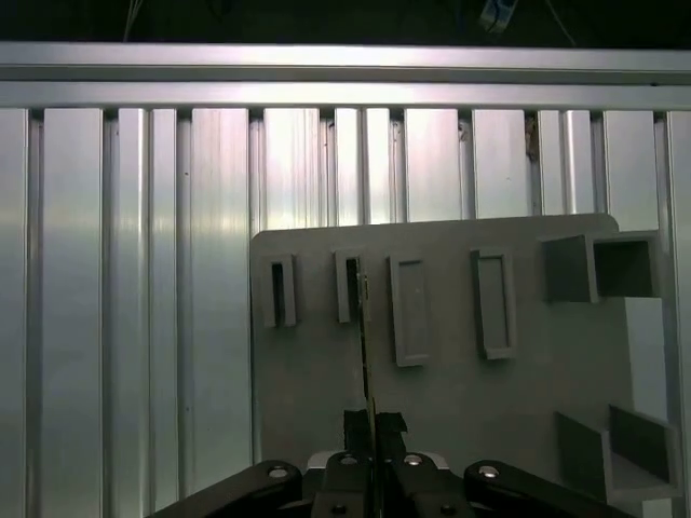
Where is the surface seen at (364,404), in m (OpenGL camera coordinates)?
(0.011, -0.074, -0.227)

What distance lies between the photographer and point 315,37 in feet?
3.50

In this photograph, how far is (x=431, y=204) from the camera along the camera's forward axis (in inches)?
9.55

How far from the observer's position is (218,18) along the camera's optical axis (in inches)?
41.74

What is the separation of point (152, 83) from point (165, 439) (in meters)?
0.20

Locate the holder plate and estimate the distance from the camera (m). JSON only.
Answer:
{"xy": [302, 409], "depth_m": 0.226}

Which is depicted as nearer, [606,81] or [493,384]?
[493,384]

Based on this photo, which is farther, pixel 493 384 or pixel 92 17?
pixel 92 17

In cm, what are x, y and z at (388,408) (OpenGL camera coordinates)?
(2.3, -7.6, -22.6)

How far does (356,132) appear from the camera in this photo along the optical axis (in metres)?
0.24

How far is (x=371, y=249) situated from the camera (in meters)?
0.23

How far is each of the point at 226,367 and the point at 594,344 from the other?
20.3cm

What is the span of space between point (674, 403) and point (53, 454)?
1.136ft

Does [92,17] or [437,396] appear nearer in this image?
[437,396]

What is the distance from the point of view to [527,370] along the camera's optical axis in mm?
233

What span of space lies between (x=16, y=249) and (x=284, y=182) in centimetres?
14.9

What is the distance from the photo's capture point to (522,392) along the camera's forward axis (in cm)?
23.2

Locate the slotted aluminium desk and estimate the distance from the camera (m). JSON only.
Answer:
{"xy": [130, 270], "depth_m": 0.232}

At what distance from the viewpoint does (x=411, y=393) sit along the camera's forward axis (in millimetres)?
228
